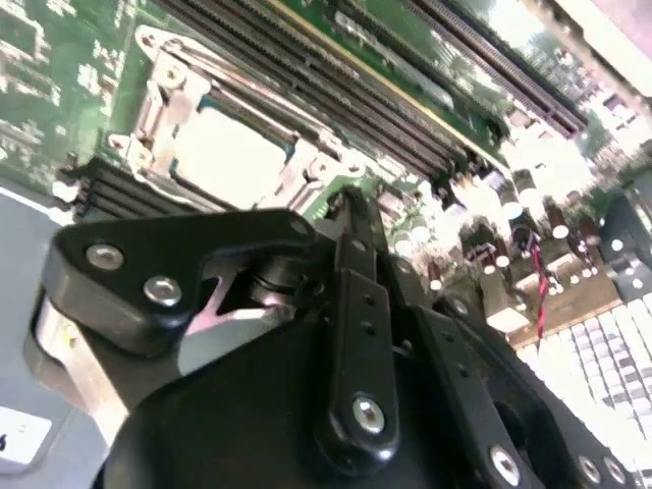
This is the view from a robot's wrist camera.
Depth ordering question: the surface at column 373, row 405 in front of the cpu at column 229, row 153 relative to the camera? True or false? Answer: true
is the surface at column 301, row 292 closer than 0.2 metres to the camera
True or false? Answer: true
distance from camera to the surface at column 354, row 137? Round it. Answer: I'd estimate 17 centimetres.
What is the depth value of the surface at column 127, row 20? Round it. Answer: About 15 centimetres.
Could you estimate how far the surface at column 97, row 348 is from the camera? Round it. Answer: 7 centimetres or so.
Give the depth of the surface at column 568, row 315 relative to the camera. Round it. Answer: Roughly 19 centimetres from the viewpoint.
